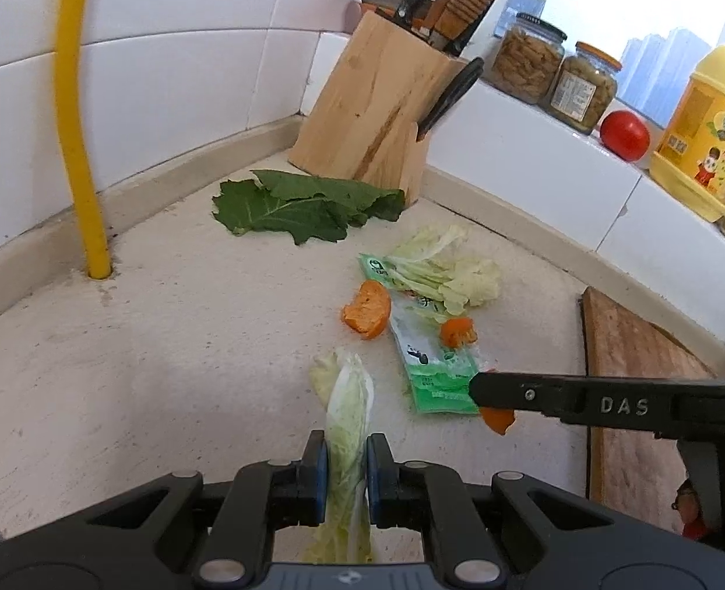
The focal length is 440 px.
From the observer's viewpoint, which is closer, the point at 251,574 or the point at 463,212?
the point at 251,574

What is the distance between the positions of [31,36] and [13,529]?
0.924 feet

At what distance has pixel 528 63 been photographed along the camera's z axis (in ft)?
1.51

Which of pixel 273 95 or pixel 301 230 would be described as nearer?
pixel 301 230

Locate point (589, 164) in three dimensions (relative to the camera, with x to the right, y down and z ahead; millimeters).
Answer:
(279, -166, 474)

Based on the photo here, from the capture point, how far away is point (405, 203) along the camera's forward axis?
509 mm

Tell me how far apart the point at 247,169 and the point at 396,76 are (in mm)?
198

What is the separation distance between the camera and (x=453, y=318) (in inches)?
14.39

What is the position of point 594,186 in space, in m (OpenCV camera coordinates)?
(0.290, -0.142, 0.484)

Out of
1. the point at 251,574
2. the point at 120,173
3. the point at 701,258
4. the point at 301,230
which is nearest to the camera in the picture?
the point at 251,574

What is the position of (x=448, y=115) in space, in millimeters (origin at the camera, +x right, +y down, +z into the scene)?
(108, -227, 514)

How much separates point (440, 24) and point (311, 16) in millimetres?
189

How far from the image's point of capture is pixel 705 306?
1.579 feet

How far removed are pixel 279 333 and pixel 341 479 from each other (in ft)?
0.62

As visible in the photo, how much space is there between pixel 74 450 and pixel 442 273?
1.100ft

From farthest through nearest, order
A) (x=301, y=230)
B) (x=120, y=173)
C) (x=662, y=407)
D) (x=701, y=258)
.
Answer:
(x=701, y=258)
(x=301, y=230)
(x=120, y=173)
(x=662, y=407)

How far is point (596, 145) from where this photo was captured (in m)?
0.47

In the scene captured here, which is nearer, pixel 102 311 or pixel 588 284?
pixel 102 311

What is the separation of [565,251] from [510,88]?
0.22m

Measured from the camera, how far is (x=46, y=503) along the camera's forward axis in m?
0.16

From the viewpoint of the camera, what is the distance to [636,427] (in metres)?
0.14

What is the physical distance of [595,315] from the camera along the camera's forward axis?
0.42 metres

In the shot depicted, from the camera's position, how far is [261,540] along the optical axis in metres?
0.06
